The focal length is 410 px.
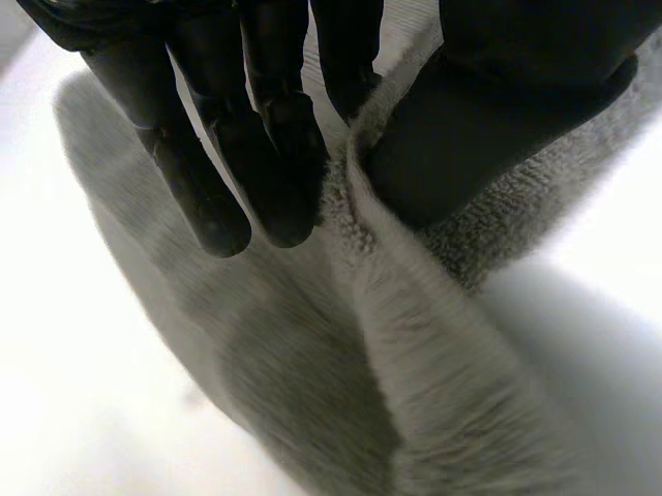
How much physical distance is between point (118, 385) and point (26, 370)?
8.7 centimetres

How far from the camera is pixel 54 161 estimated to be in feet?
1.180

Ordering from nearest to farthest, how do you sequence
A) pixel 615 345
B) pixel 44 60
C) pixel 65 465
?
pixel 615 345 → pixel 65 465 → pixel 44 60

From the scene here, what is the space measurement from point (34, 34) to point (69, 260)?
422mm

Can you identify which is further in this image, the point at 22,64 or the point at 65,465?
the point at 22,64

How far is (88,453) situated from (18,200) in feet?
0.841

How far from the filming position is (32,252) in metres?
0.321

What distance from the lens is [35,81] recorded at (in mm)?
461

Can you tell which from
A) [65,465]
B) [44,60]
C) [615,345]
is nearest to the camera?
[615,345]

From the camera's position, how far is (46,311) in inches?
11.26

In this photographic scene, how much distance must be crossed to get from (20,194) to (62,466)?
258 millimetres

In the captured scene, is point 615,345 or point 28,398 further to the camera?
point 28,398

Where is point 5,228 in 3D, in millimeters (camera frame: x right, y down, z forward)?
(-291, -20, 358)

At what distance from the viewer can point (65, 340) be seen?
266mm

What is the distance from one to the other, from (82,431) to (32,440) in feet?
0.138

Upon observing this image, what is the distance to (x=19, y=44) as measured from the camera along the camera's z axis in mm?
523

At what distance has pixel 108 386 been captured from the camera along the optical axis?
24.2cm

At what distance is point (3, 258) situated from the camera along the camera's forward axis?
13.40 inches

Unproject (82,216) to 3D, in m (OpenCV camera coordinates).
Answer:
(-0.190, -0.027, 0.306)

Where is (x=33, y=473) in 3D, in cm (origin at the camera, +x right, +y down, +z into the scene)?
(-17.6, 13.2, 23.8)

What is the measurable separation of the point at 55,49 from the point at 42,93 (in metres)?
0.076

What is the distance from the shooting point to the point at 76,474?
0.753ft
